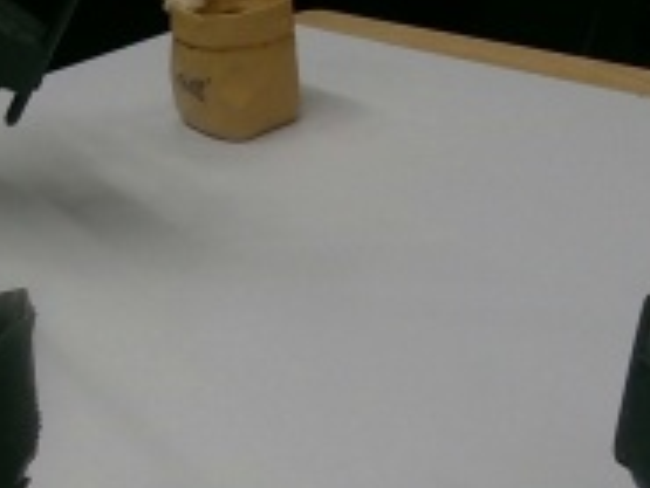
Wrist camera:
**Question:** what's the real distance the spot at pixel (528,15) to the tan pot near (233,54)
I need it in meters.
**Answer:** 1.36 metres

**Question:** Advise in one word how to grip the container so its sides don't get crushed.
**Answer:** Gently

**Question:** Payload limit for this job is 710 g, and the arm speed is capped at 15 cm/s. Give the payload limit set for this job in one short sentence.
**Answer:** The payload limit is 710 g.

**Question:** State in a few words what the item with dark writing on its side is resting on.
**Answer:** On the pale tabletop

**Question:** is the spot at pixel (138,258) more distant from the lens than the tan pot near (233,54)
Write 1 for yes and 0 for no.
**Answer:** 0

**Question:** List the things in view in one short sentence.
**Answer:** A tan bag-like container with dark writing stands on a pale tabletop with a wood-coloured edge, with dark parts at the sides of the view.

